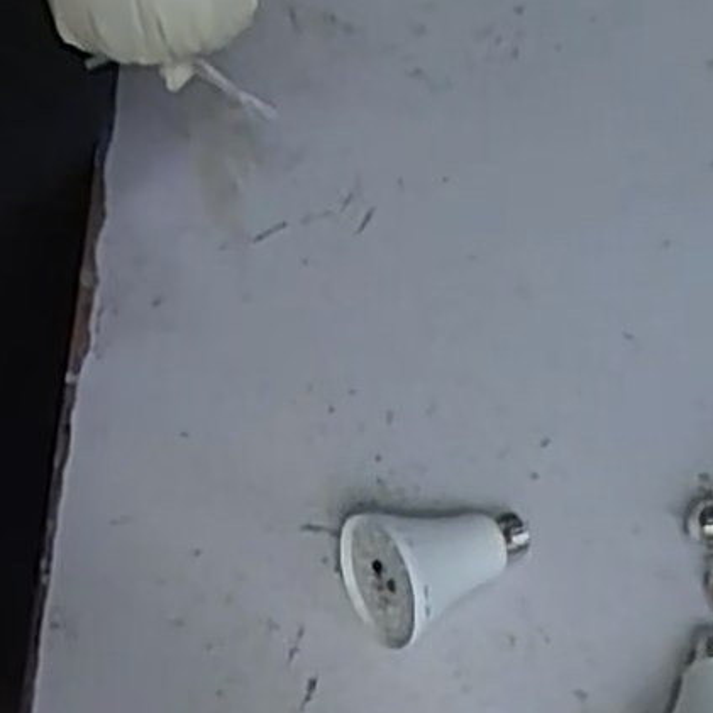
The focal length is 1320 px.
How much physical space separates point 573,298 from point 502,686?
0.243m

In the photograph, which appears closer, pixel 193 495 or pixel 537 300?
pixel 193 495

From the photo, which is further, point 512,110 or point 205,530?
point 512,110

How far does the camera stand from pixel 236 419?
28.15 inches

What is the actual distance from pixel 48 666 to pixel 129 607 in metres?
0.049

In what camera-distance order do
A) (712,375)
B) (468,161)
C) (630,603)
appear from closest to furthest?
(630,603) → (712,375) → (468,161)

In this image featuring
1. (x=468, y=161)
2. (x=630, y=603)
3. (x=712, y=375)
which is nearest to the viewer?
(x=630, y=603)

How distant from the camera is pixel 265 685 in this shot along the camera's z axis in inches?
24.86

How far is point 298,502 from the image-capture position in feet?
2.253

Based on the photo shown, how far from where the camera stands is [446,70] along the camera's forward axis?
0.880m

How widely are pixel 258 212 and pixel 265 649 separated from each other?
276mm

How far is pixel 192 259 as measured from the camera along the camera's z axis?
2.541ft

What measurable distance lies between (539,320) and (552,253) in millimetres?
54

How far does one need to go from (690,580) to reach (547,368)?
5.50 inches

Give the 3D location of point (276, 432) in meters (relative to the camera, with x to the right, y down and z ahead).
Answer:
(-0.043, 0.041, 0.713)

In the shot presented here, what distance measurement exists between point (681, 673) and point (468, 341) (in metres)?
0.217

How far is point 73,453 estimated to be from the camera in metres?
0.701

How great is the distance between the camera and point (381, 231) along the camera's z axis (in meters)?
0.797

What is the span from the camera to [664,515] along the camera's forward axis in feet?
2.281

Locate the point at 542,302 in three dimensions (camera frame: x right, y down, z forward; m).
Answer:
(0.109, -0.032, 0.774)

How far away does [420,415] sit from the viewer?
0.713m

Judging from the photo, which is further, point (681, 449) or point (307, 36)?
point (307, 36)

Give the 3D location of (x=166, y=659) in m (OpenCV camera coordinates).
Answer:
(-0.092, 0.147, 0.636)
